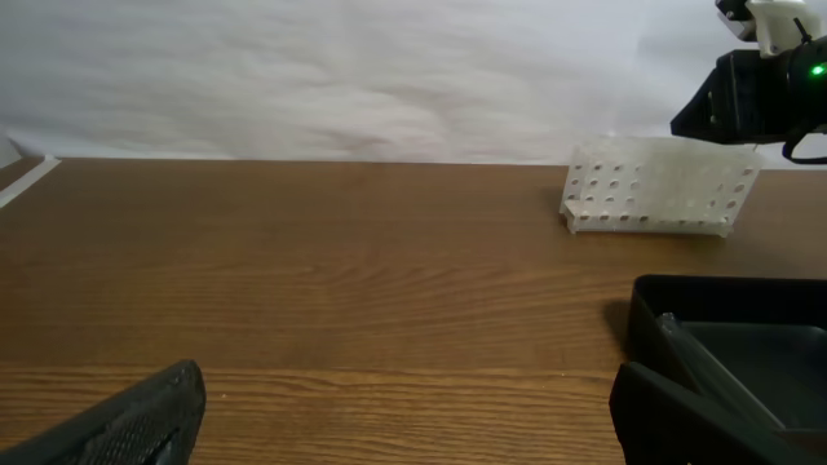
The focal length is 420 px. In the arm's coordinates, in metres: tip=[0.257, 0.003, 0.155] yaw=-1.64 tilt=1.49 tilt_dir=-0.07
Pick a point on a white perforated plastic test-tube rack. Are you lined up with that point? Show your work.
White perforated plastic test-tube rack: pixel (650, 185)
Where the gripper would land if lowered straight down: below the picture
Gap right in the picture ≈ 0.238 m
Gap up in the picture ≈ 0.356 m
Picture right, in the arm's axes = (cos(yaw), sin(yaw)) = (cos(-1.64), sin(-1.64)) = (-0.069, -0.998)
Picture up, in the arm's axes = (-sin(yaw), cos(yaw)) = (0.998, -0.069)
Move = gap right × picture right + gap up × picture up = 0.238 × (-0.069, -0.998) + 0.356 × (0.998, -0.069) = (0.339, -0.262) m
New position = tip + move = (0.257, 0.003) + (0.339, -0.262) = (0.596, -0.259) m
Length of the move = √(0.339² + (-0.262)²) = 0.428 m
Lined up (within 0.02 m)? 0.428 ≥ 0.02, so no
